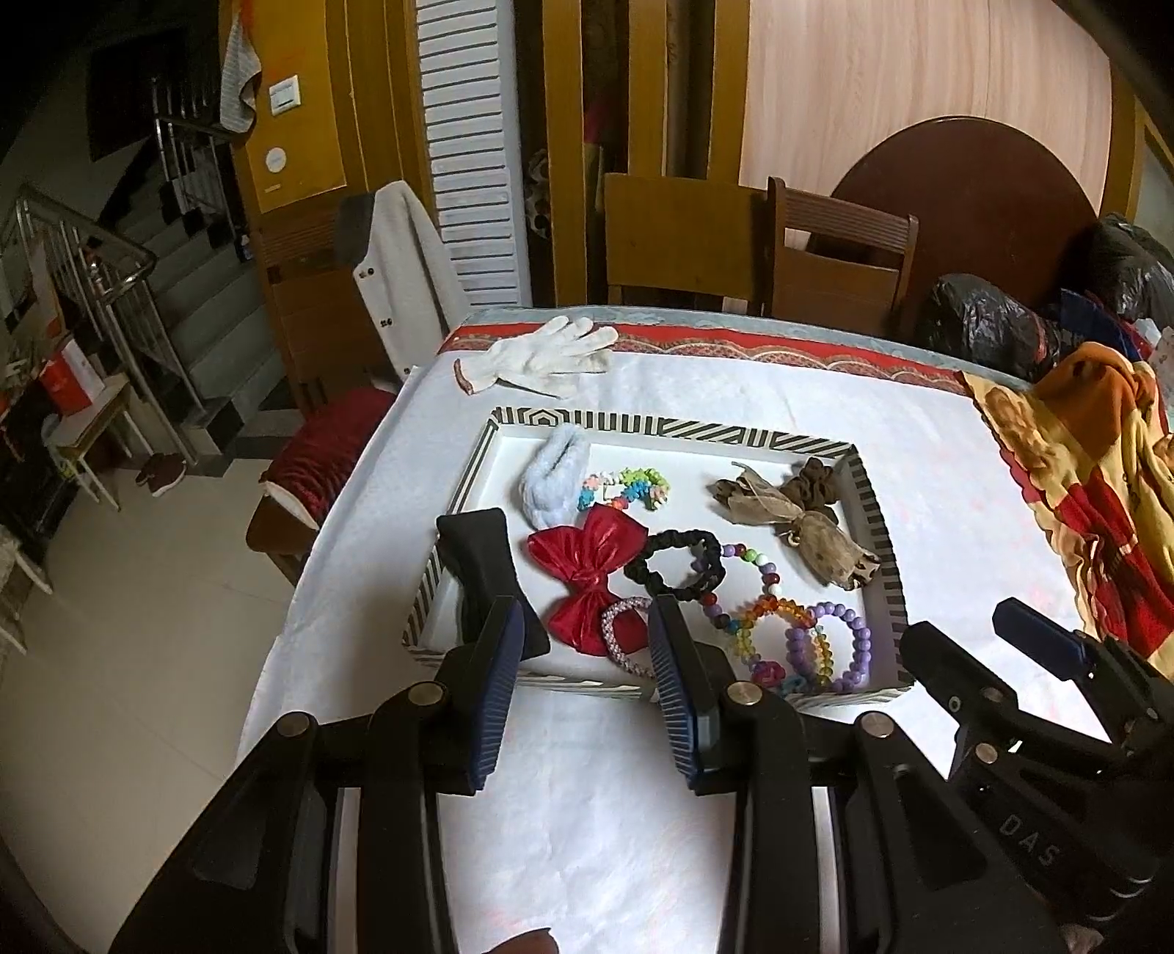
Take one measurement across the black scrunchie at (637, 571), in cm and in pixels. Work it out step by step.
Actual size ≈ 6.8 cm
Edges: (625, 565), (722, 565)
Size in pixels = 722 − 625 = 97 px
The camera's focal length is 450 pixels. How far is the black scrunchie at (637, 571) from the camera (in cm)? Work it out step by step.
Distance = focal length × actual size / size in pixels = 450 × 6.8 / 97 = 31.5 cm
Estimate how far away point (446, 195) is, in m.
0.849
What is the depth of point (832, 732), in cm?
6.9
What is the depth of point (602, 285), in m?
1.057
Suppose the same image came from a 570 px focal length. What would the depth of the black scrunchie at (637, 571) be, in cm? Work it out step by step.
Distance = focal length × actual size / size in pixels = 570 × 6.8 / 97 = 40.0 cm
